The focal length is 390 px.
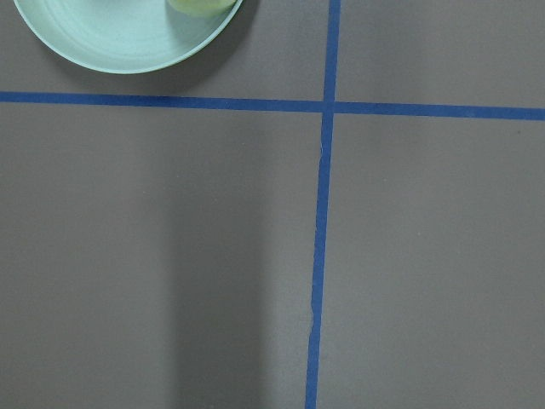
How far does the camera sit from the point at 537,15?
0.334 meters

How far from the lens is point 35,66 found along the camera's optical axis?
377 mm

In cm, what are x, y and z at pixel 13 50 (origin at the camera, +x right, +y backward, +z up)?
(-25.1, -37.8, 14.7)

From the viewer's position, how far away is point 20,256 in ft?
1.268

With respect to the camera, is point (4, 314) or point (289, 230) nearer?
point (289, 230)

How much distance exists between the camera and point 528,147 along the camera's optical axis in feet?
1.114

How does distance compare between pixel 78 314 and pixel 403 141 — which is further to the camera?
pixel 78 314

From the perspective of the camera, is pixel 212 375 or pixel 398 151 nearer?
pixel 398 151

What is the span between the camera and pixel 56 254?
383 mm

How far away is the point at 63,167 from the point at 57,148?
0.019 metres

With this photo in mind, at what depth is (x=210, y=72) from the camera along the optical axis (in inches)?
14.24

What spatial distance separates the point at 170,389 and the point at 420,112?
34.7cm

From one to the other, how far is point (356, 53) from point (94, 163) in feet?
0.867

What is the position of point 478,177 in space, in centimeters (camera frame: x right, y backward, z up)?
(18.0, -34.5, 2.2)

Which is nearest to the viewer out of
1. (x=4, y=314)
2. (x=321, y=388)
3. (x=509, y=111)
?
(x=509, y=111)

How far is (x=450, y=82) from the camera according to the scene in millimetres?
343

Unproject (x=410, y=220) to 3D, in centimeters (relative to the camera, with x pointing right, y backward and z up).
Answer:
(12.4, -35.2, -1.5)

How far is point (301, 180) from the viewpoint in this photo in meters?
0.359

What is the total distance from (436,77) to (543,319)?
0.764 ft

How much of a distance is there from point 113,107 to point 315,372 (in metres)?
0.313

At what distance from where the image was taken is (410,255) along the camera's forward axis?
353 millimetres

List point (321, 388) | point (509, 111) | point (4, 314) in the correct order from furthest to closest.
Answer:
1. point (4, 314)
2. point (321, 388)
3. point (509, 111)

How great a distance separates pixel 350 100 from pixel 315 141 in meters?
0.048
